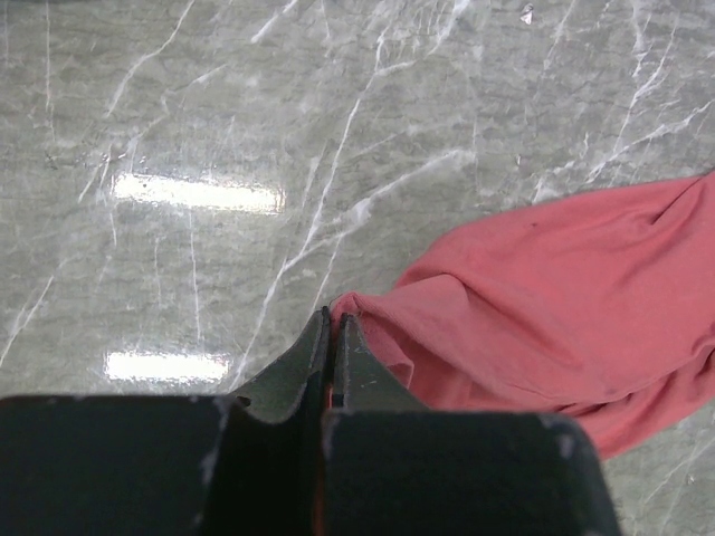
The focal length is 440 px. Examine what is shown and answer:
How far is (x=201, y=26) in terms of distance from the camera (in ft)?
0.91

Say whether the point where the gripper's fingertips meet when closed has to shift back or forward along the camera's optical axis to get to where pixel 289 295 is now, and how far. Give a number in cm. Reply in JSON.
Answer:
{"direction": "forward", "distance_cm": 14.3}

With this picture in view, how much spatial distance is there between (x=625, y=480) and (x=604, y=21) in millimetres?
353

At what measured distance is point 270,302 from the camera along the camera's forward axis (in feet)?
0.95

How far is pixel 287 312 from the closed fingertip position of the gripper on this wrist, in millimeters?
149

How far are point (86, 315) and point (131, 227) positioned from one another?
0.203 ft

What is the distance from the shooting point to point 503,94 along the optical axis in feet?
1.02

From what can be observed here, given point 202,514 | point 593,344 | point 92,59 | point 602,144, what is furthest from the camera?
point 602,144

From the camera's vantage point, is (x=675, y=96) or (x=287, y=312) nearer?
(x=287, y=312)

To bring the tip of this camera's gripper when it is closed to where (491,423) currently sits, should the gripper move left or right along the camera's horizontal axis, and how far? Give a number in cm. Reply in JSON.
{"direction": "right", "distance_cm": 1.6}

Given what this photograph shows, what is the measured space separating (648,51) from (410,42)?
0.19 m

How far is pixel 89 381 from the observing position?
10.78 inches

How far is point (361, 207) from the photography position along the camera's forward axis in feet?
0.98

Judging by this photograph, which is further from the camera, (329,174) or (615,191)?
(615,191)

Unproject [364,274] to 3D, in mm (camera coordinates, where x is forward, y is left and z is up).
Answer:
(300, -6, -2)

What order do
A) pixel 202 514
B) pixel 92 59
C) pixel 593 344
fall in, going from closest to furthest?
1. pixel 202 514
2. pixel 92 59
3. pixel 593 344

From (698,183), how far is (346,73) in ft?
0.92

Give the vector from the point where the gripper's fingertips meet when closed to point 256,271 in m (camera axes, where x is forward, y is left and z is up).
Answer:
(0.139, 0.060, 0.017)

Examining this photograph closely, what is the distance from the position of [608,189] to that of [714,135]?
107 millimetres

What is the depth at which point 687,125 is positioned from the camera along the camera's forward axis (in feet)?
1.11

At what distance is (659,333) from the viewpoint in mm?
309

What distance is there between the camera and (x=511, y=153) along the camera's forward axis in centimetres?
31.5

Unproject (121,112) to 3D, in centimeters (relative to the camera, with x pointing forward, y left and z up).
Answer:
(27.2, 14.7, 10.0)

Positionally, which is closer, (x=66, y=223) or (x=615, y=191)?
(x=66, y=223)

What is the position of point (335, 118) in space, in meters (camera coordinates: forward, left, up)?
(0.294, 0.014, 0.102)

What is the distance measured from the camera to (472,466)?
31 millimetres

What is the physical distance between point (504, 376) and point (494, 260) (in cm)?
7.8
